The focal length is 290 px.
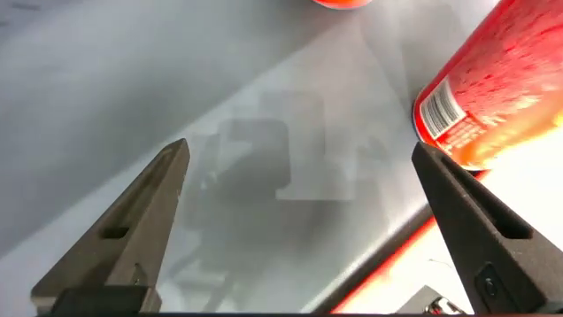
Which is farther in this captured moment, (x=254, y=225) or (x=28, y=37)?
(x=28, y=37)

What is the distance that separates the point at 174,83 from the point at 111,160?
0.073 metres

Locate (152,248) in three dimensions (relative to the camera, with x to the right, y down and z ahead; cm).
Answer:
(-4.0, 2.8, 8.8)

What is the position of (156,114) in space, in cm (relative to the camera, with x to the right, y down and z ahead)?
(-9.3, -3.2, 21.5)

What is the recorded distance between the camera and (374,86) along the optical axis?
0.712ft

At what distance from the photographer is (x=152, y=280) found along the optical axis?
8.8 cm

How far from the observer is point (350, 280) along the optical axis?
171 millimetres

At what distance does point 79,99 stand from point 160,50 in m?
0.072

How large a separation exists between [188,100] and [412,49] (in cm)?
17.8

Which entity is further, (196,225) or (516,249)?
(196,225)

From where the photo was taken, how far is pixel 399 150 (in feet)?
0.651

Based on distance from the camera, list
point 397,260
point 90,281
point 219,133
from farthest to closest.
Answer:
point 219,133 > point 397,260 > point 90,281

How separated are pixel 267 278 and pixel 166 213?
9.6 cm

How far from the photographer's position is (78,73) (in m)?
0.230

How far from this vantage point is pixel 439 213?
0.108 metres

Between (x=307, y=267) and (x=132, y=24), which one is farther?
(x=132, y=24)

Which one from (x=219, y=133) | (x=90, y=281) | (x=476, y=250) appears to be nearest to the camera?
(x=90, y=281)

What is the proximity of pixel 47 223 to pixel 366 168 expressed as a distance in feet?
0.708

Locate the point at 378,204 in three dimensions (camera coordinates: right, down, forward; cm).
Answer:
(6.2, 3.0, 18.6)

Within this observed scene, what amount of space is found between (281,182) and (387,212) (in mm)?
71

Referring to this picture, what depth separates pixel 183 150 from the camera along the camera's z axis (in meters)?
0.118

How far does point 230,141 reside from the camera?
8.10 inches

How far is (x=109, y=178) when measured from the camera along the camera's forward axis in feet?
0.653
